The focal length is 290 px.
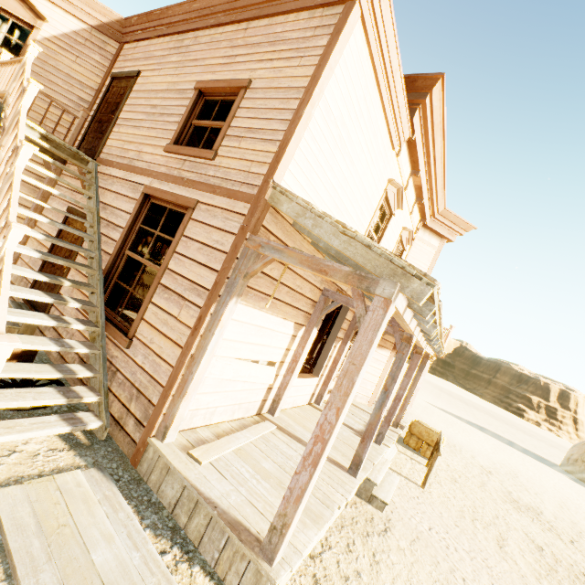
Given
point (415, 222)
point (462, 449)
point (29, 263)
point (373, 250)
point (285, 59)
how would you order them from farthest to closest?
point (462, 449)
point (415, 222)
point (29, 263)
point (285, 59)
point (373, 250)

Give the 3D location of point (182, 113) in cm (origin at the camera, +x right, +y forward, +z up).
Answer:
(-192, 510, 312)

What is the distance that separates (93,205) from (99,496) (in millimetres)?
4738

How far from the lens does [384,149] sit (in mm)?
6035

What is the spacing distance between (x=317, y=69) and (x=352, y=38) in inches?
30.9

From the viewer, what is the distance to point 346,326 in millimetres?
8008

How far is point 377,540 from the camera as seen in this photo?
4.32m

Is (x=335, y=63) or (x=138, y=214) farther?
(x=138, y=214)

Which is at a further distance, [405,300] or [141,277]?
[141,277]

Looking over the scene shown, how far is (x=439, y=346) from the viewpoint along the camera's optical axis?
7453mm

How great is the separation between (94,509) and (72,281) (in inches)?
123

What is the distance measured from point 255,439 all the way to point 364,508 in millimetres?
2263

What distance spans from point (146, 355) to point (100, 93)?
6.80 meters

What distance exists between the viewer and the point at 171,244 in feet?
14.2

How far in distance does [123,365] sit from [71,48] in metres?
7.76

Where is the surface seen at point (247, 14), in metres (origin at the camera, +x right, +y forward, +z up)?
(-0.75, 4.83, 4.60)

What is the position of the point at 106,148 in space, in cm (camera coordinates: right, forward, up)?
(-388, 610, 300)

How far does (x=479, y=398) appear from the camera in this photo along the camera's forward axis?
78.7 m

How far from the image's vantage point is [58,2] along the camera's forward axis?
6.68 meters

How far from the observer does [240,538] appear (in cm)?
276

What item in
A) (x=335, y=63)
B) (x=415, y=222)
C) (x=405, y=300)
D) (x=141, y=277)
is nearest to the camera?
(x=405, y=300)

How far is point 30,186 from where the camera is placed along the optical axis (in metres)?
6.86

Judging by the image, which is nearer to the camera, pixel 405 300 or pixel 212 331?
pixel 405 300
